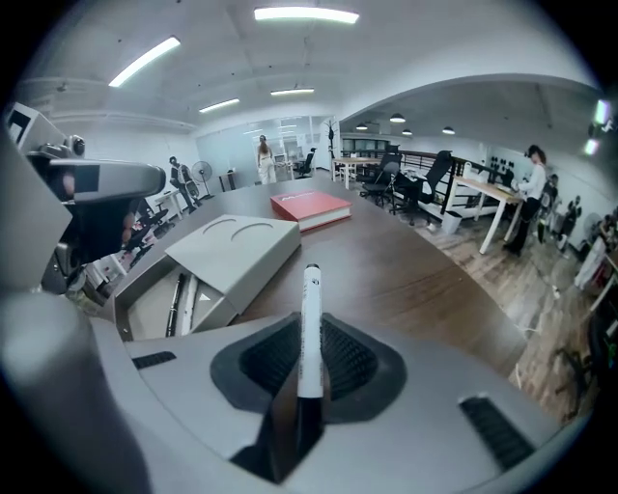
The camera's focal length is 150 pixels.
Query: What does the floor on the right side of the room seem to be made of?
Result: It seems to be made of wood or wood-look planks.
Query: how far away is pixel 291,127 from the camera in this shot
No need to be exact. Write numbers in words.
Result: one hundred sixty-three inches
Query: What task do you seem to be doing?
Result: You seem to be handling a white marker pen near an open grey box that holds other pens.
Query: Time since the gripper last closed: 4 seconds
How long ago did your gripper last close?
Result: 4 seconds ago
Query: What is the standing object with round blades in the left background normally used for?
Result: It is a fan, used to move air and keep people cool.
